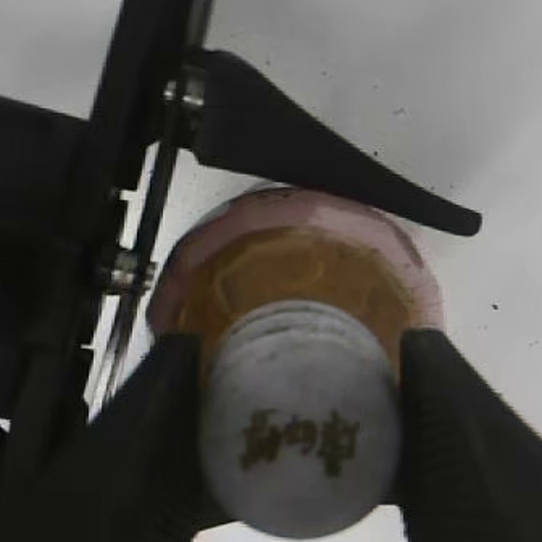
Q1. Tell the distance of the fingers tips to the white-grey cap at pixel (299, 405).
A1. 11 millimeters

